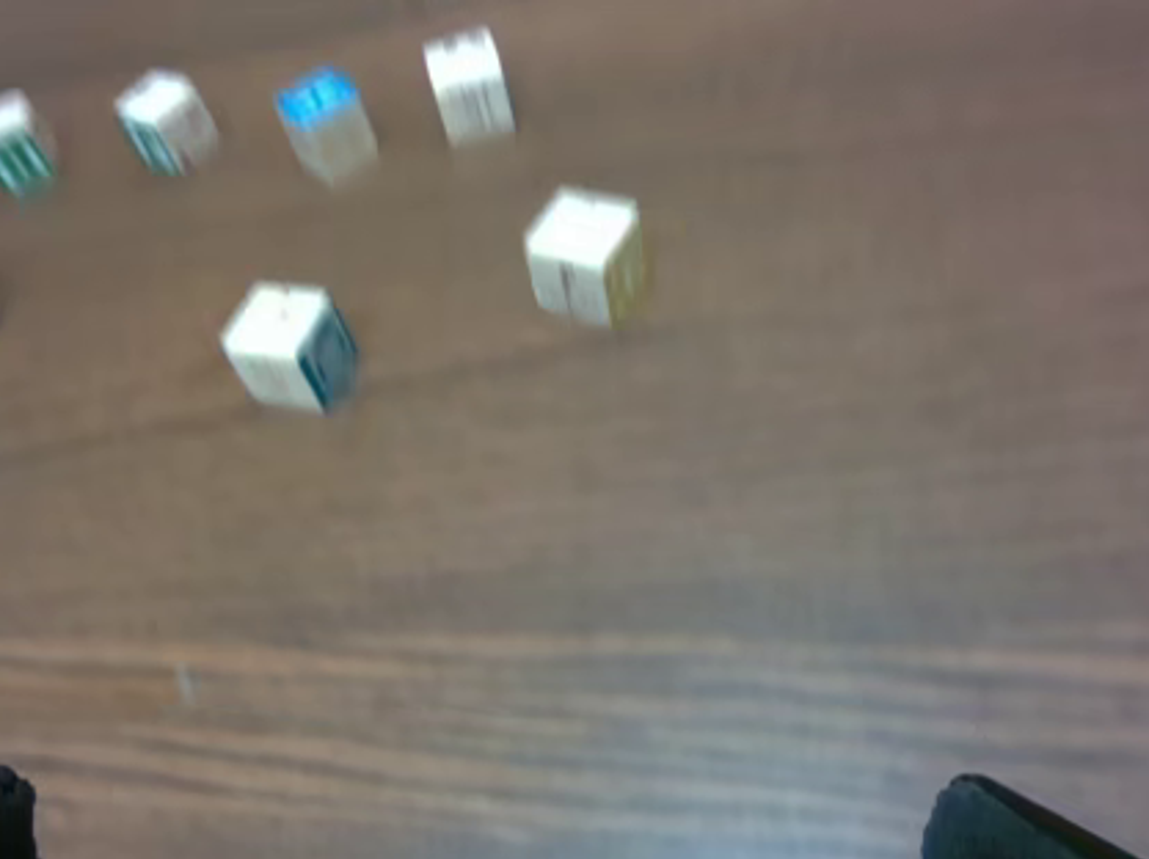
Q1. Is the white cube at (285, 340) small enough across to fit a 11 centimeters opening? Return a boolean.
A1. true

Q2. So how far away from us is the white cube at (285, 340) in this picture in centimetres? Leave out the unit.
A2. 30.3

